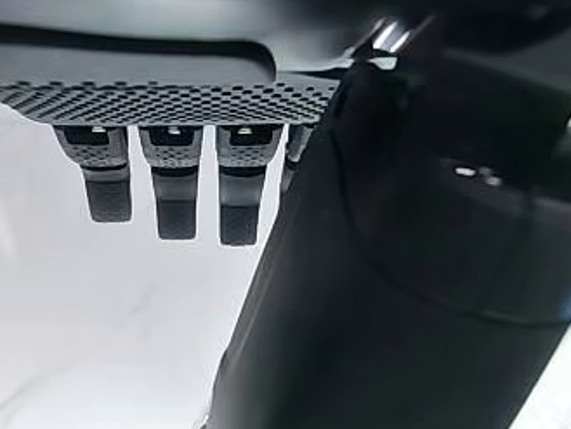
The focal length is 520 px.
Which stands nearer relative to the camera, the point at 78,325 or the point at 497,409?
the point at 497,409

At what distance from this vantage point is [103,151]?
14.5 cm

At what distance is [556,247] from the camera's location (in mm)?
58

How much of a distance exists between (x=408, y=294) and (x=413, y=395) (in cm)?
1.3

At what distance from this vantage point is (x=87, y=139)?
0.443 ft

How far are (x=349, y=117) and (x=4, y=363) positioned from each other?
0.995 m

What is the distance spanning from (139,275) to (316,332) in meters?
0.963

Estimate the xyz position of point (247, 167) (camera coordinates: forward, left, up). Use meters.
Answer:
(0.158, 0.012, 0.014)

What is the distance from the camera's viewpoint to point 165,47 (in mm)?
62

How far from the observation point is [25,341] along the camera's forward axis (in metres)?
0.875

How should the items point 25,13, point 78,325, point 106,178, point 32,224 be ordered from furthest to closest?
point 78,325 > point 32,224 > point 106,178 > point 25,13

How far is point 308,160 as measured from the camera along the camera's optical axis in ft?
0.214

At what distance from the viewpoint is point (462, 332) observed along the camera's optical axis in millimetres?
61

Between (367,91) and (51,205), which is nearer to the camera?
(367,91)

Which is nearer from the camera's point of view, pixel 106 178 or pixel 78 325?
pixel 106 178

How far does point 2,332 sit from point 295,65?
94.0cm

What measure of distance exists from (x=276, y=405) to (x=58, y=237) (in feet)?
2.772

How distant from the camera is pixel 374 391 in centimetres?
6.4

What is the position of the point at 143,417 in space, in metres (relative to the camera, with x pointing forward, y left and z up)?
(1.194, 0.337, -0.477)

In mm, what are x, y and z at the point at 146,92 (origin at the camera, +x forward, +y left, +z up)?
(85, 23, 20)

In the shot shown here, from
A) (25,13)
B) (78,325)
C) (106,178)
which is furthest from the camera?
(78,325)

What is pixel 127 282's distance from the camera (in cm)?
96.4
